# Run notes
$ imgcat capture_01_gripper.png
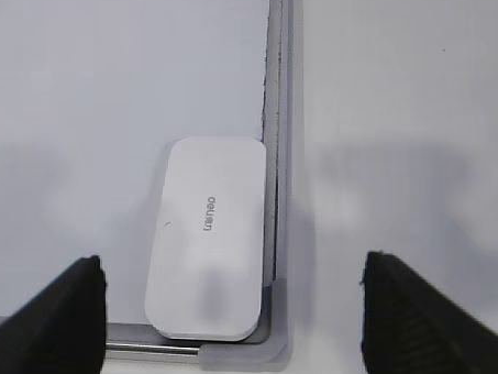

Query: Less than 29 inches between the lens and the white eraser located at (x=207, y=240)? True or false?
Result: true
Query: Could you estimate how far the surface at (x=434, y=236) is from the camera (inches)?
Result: From where the picture was taken, the surface at (x=434, y=236) is about 13.4 inches away.
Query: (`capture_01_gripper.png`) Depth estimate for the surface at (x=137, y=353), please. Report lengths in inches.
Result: The camera sees the surface at (x=137, y=353) at a depth of 11.5 inches.
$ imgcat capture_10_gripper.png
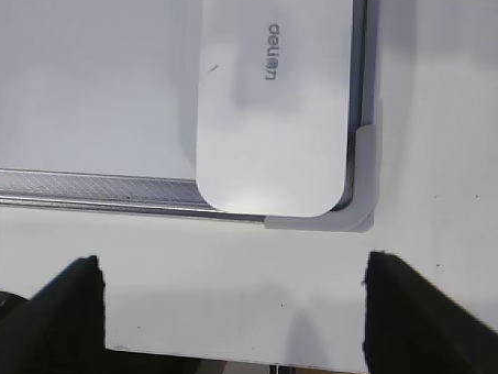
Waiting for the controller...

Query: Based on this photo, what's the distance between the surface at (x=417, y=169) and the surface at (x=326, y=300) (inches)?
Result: The real-world distance between the surface at (x=417, y=169) and the surface at (x=326, y=300) is approximately 3.0 inches.
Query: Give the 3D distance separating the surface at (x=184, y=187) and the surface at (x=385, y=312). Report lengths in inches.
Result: The segment joining the surface at (x=184, y=187) and the surface at (x=385, y=312) has a length of 6.4 inches.
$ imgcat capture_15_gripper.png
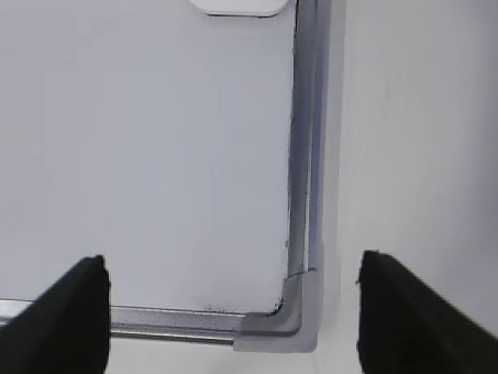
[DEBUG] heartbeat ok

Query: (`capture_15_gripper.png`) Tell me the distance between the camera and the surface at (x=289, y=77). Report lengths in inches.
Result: The photo places the surface at (x=289, y=77) at a depth of 12.7 inches.
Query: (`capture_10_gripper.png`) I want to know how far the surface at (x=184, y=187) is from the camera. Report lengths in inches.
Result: Measured from the camera, the surface at (x=184, y=187) is 10.2 inches away.
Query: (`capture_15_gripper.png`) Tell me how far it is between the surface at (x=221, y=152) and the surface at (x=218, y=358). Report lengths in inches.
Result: The distance from the surface at (x=221, y=152) to the surface at (x=218, y=358) is 5.0 inches.
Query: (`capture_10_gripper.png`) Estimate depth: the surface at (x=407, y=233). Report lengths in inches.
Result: Seen from the camera, the surface at (x=407, y=233) lies at a depth of 10.0 inches.
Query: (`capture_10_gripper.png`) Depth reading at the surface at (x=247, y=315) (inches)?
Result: From the lens, the surface at (x=247, y=315) is about 10.4 inches away.
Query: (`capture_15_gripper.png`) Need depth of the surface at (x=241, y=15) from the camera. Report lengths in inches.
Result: The range from the camera to the surface at (x=241, y=15) is 12.5 inches.
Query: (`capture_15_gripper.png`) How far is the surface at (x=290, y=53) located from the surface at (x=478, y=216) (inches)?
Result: The straight-line distance between the surface at (x=290, y=53) and the surface at (x=478, y=216) is 5.8 inches.
